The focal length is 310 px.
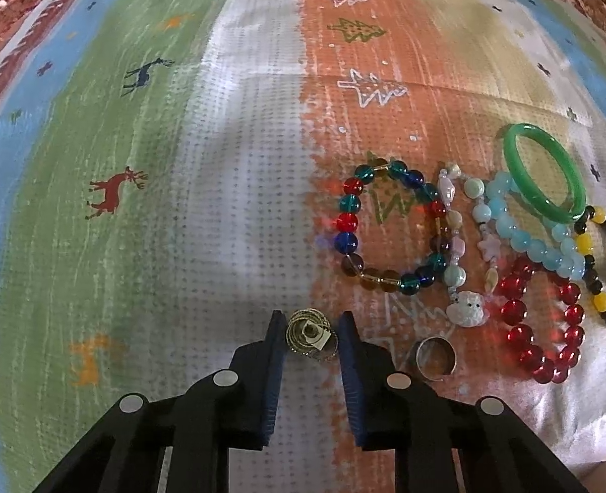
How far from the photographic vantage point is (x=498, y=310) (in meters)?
0.13

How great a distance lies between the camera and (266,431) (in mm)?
69

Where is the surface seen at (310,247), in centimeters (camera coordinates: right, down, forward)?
(0.3, 0.0, 13.1)

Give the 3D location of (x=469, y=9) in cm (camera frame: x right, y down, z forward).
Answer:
(17.0, -24.7, 21.6)

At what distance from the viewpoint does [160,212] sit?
0.429 ft

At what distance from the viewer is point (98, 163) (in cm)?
13.8

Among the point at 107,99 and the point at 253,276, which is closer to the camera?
the point at 253,276

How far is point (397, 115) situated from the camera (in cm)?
16.0

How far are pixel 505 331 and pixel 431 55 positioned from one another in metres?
0.19

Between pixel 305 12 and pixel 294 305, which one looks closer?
pixel 294 305

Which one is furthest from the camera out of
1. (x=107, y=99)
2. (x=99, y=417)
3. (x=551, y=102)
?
(x=551, y=102)

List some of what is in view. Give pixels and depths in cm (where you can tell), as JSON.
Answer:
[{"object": "pale charm strand", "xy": [468, 308]}, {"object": "striped cloth", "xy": [205, 227], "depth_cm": 13.0}, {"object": "green bangle", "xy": [543, 172]}, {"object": "plain metal ring", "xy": [435, 357]}]

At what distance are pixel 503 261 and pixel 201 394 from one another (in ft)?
0.48

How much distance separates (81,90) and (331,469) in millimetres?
267

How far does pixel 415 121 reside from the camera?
0.16 m

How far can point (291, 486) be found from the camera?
96mm

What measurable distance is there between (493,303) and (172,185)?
16.4cm

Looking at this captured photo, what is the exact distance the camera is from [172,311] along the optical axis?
0.12 metres
